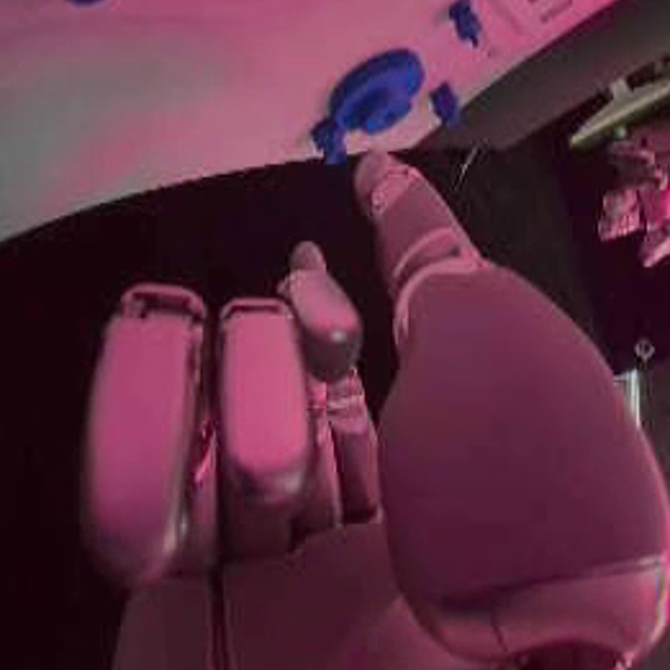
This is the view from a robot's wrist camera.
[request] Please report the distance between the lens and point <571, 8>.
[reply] Somewhere near 0.154 m.
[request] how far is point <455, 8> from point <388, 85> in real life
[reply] Around 0.051 m, point to point.
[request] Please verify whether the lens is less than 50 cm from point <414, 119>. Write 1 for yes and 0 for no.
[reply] 1
